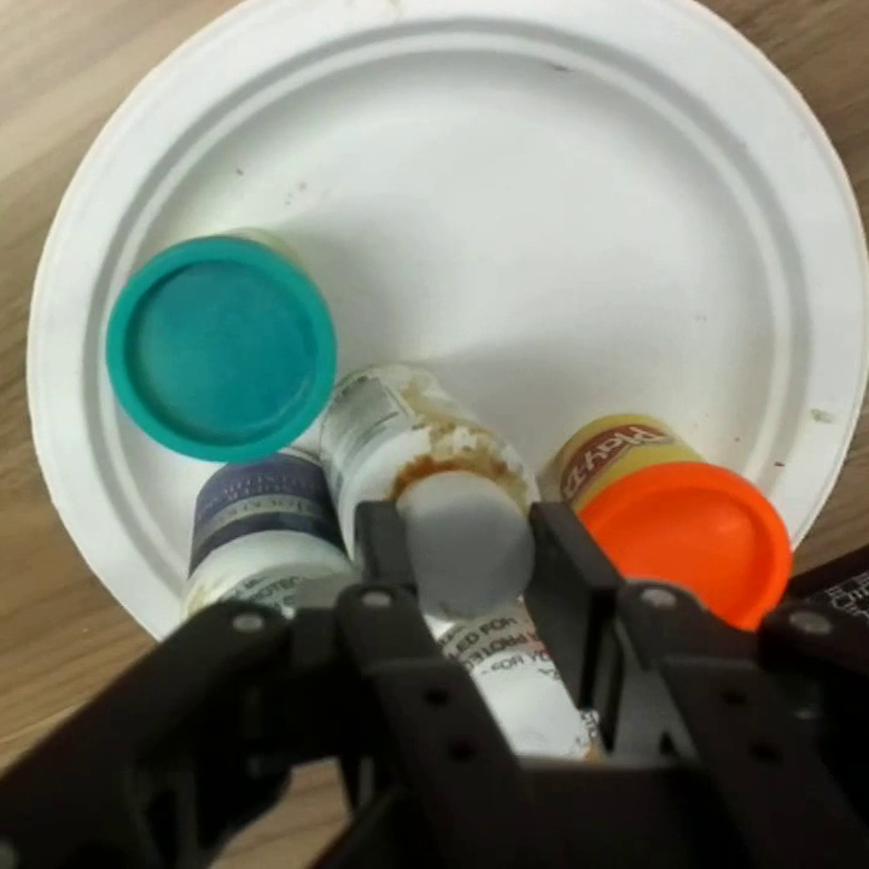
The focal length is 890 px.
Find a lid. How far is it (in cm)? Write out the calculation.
Pixel: (220, 342)
Opposite edges: (106, 349), (334, 349)
Apparent size = 334 − 106 = 228 px
Real size ≈ 5.0 cm
Distance = focal length × real size ÷ apparent size = 890 × 5.0 ÷ 228 = 19.5 cm
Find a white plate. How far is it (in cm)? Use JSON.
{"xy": [541, 170], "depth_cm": 22.7}
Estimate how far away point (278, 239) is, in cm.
23.6
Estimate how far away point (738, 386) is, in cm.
23.9
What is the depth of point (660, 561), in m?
0.214
